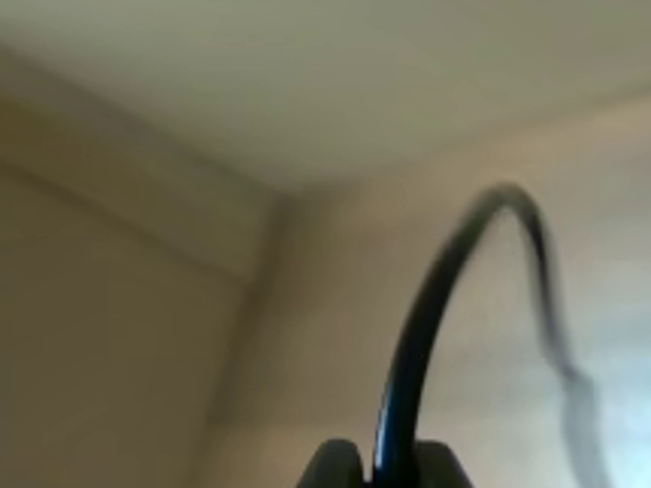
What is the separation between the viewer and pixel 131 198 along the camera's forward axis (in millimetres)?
1090

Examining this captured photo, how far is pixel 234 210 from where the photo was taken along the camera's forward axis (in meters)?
1.16

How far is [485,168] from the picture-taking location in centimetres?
90.3

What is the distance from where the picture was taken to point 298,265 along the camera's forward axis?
1.10m

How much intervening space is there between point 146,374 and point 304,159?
284mm

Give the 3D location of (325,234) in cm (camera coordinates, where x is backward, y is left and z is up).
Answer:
(-107.8, -0.2, 1.2)

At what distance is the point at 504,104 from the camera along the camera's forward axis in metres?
0.86

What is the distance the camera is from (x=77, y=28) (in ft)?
3.03

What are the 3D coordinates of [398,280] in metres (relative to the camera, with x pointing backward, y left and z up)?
(-0.945, -0.071, -0.032)

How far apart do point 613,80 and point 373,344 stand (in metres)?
0.33

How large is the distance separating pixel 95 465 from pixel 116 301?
0.542ft

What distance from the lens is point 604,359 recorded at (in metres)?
0.72

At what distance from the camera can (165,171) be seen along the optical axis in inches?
43.91

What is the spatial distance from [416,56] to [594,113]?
0.16 metres

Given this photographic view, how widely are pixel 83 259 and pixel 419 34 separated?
0.46 metres

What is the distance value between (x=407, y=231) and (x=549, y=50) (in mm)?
267

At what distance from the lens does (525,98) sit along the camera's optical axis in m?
0.84

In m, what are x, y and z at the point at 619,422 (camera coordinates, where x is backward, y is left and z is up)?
(-0.690, -0.205, -0.123)
